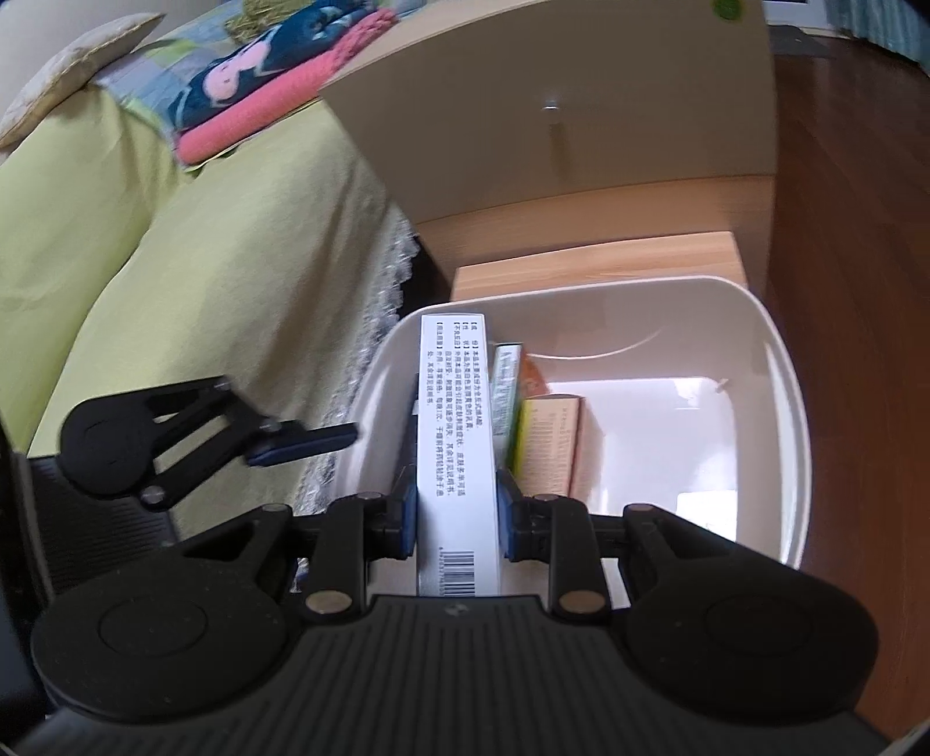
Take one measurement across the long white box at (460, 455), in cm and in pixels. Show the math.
True size ≈ 2.2 cm
Endpoints: (417, 455), (494, 455)
Size in pixels = 494 - 417 = 77 px
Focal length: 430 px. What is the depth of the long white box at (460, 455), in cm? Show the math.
Distance = focal length * true size / size in pixels = 430 * 2.2 / 77 = 12.3 cm
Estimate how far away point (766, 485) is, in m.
0.200
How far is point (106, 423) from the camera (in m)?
0.122
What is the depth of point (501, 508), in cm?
10.7
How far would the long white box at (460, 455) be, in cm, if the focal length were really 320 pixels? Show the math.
Distance = focal length * true size / size in pixels = 320 * 2.2 / 77 = 9.1 cm
